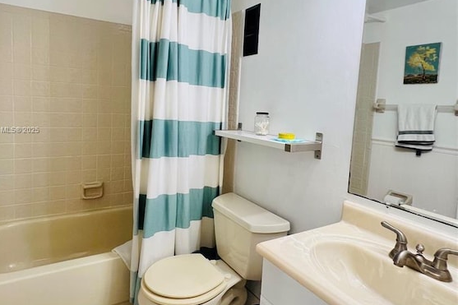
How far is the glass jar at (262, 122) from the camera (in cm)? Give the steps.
Opposite edges: (262, 111), (261, 135)
Actual size ≈ 13.1 cm
Apparent size = √((262 − 261)² + (135 − 111)²) = 24 px
Focal length ≈ 280 px
Distance from the camera = focal length × actual size ÷ apparent size = 280 × 13.1 ÷ 24 = 152.8 cm
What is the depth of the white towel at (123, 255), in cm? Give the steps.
Opposite edges: (129, 240), (128, 269)
Actual size ≈ 18.6 cm
Apparent size = √((129 − 128)² + (269 − 240)²) = 29 px
Distance from the camera = focal length × actual size ÷ apparent size = 280 × 18.6 ÷ 29 = 179.6 cm
